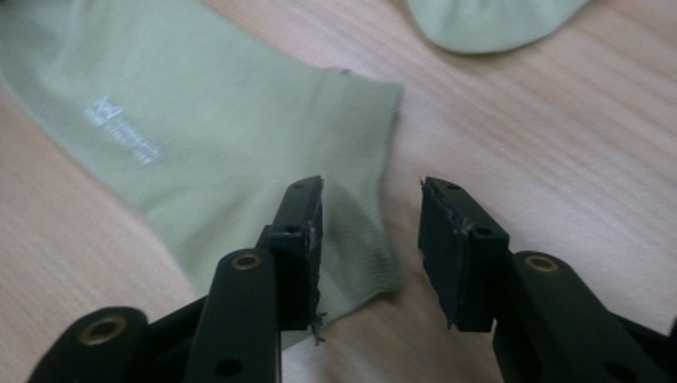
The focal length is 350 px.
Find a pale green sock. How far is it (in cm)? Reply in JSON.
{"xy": [193, 117], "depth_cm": 12.7}
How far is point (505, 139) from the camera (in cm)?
11.7
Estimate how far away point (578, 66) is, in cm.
12.0
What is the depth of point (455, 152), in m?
0.12
